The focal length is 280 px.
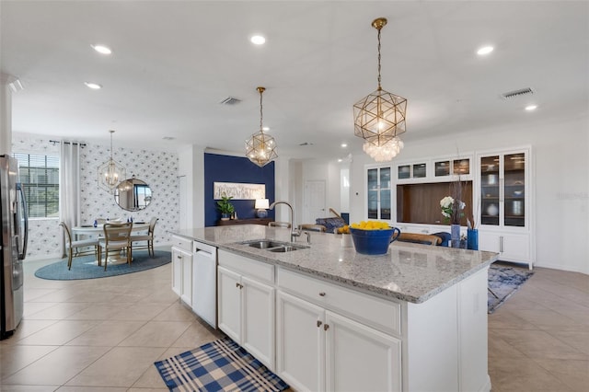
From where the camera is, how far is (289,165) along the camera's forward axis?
948 cm

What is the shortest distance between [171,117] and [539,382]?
207 inches

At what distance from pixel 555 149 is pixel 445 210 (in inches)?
124

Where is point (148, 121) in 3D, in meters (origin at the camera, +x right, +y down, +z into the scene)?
(-2.53, -1.28, 4.80)

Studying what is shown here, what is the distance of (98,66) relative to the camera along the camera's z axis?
280 cm

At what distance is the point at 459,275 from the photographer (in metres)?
1.43

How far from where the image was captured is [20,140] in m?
5.78

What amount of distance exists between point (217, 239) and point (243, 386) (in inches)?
49.7

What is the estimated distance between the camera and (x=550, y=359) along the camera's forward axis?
7.21ft

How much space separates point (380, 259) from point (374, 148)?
1.29 meters

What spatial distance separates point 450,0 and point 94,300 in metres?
4.79

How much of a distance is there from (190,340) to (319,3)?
9.70 feet

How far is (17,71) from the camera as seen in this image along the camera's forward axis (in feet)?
9.45

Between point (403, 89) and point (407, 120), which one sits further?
point (407, 120)

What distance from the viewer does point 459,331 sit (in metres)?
1.51

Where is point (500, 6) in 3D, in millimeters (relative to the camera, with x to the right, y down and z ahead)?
(1459, -1341, 1966)

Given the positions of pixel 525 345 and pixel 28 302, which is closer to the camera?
pixel 525 345

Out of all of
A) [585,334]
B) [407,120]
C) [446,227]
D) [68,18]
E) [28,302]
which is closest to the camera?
[68,18]

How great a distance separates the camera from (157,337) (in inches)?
103

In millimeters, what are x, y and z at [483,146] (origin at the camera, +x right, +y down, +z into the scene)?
(3780, -984, 5539)

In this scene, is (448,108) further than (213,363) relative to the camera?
Yes

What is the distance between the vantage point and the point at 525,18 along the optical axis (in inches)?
82.5

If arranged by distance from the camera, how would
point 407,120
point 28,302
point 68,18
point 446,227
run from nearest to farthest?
point 68,18, point 28,302, point 407,120, point 446,227
